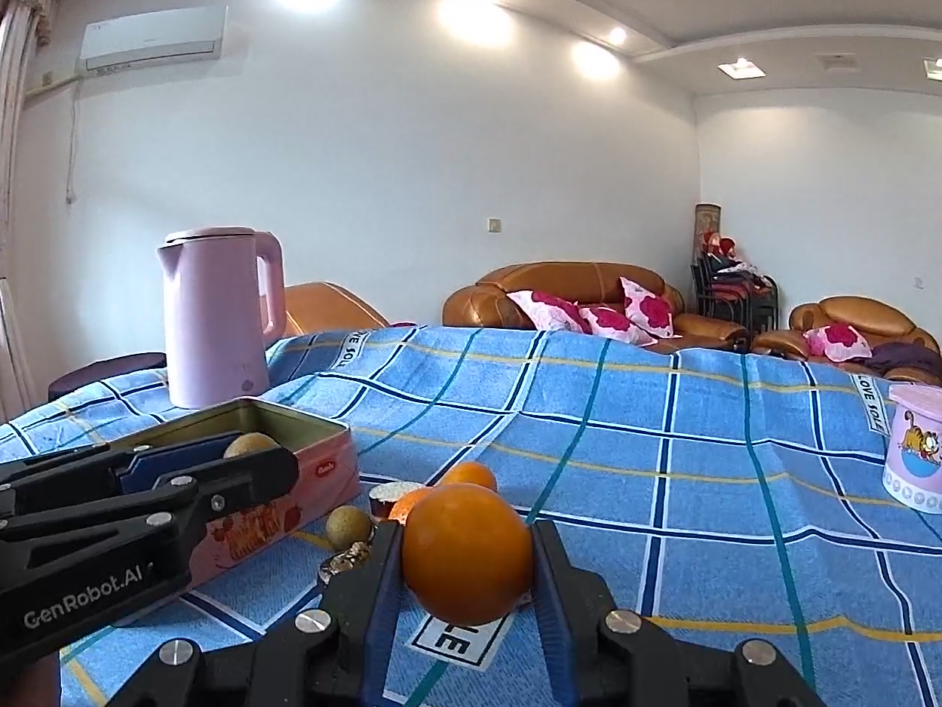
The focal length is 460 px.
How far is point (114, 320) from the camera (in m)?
1.818
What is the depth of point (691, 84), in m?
3.264
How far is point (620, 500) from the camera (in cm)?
29.2
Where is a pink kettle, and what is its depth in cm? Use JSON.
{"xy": [216, 330], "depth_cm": 48.4}
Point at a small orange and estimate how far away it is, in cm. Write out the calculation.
Pixel: (467, 548)
Endpoints: (402, 554), (532, 554)
Span in the image = 532 − 402 = 130 px
True span ≈ 3.1 cm
Depth = focal length × true span ÷ span in the image = 460 × 3.1 ÷ 130 = 11.0 cm
